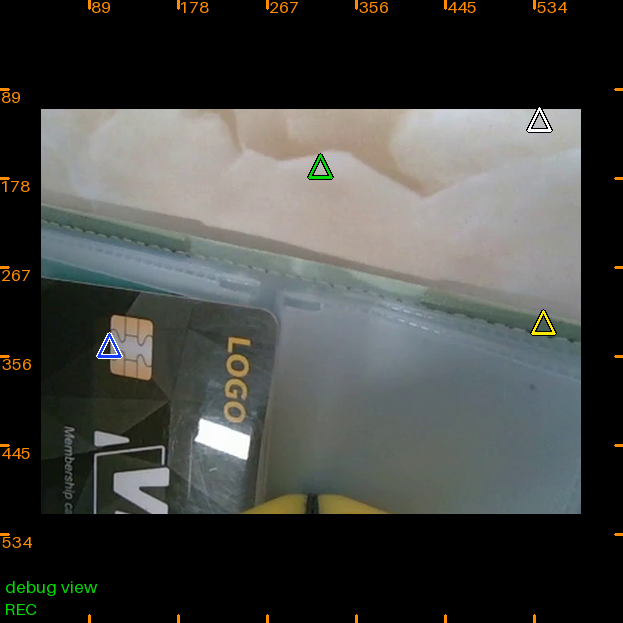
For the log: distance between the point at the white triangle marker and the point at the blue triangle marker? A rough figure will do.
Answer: Approx. 8 centimetres
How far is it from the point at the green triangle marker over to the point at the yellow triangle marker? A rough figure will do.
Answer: Approx. 5 centimetres
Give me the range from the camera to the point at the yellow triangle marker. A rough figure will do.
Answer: Approx. 8 centimetres
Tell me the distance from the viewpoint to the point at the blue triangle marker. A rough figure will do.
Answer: Approx. 9 centimetres
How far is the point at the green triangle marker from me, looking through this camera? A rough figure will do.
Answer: Approx. 9 centimetres
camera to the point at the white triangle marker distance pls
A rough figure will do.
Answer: Approx. 8 centimetres
